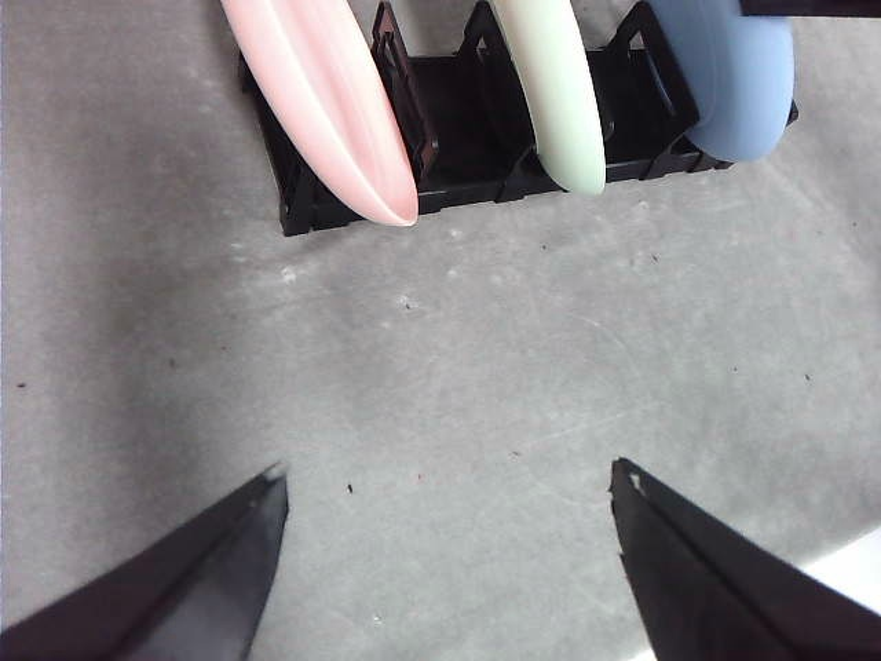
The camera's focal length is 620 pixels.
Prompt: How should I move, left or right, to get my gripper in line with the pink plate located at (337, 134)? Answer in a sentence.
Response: In this image, the pink plate sits on the gripper's left.

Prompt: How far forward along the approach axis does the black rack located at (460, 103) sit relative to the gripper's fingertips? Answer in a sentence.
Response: The approach-axis offset between the TCP and the black rack located at (460, 103) is 15.4 inches.

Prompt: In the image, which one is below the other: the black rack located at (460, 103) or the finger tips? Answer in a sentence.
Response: In the image, the finger tips are below the black rack located at (460, 103).

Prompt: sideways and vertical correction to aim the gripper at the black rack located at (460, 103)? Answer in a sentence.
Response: Aligning the claw with the black rack located at (460, 103) in the gripper's frame takes 0.2 inches right and 2.6 inches up.

